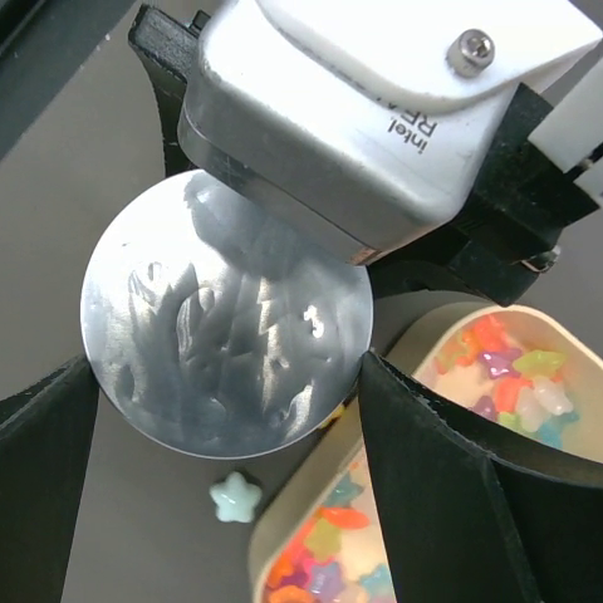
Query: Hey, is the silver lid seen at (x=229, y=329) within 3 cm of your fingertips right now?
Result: yes
